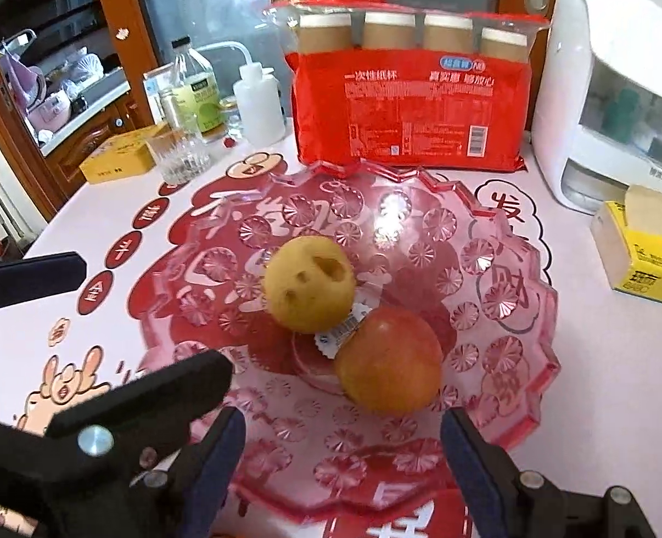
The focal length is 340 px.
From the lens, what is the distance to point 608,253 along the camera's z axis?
0.268m

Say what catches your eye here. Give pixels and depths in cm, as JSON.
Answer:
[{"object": "apple", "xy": [391, 362], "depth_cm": 17.5}, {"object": "yellow pear", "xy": [312, 285], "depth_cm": 21.5}, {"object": "cup pack", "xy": [413, 110], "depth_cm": 33.8}, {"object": "fruit plate", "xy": [506, 296], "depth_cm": 20.9}]

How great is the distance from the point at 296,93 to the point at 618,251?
38.4 centimetres

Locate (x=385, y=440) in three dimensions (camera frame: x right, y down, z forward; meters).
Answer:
(0.031, 0.097, 0.170)

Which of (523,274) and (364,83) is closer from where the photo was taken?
(523,274)

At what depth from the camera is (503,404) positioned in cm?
15.2

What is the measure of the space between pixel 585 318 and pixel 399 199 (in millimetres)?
205

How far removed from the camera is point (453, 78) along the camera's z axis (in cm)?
30.7

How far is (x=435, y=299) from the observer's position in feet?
0.846

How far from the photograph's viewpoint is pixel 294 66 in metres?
0.325

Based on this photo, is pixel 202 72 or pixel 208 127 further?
pixel 208 127

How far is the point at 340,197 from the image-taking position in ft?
0.973

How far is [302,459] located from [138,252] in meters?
0.321

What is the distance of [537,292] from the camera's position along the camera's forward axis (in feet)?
0.622

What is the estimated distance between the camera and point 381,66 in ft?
1.000

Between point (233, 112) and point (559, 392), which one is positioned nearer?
point (559, 392)

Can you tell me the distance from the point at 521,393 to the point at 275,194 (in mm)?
243

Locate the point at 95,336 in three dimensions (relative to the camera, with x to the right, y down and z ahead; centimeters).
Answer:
(-24.9, 6.0, 28.5)
